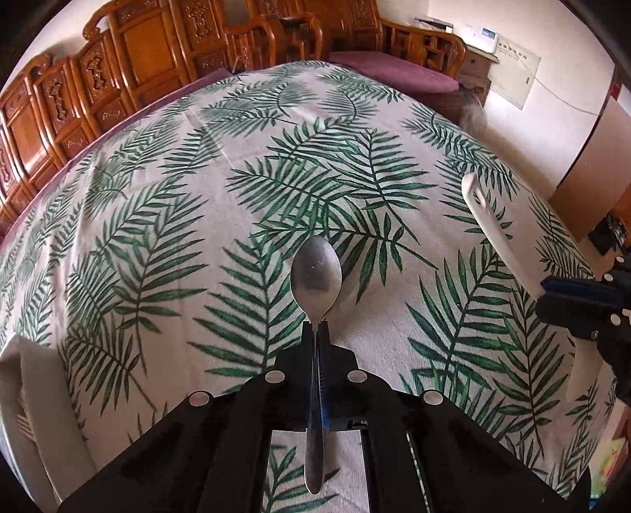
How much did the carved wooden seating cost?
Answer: The photo can't tell us what the seating cost.
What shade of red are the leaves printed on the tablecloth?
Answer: They're green, not red
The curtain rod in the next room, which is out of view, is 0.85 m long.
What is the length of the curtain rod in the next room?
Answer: The curtain rod is 0.85 m long.
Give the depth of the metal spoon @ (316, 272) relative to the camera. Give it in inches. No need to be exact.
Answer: 5 in.
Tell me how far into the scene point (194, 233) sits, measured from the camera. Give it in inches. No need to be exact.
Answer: 7 in.
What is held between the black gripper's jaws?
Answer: A metal spoon
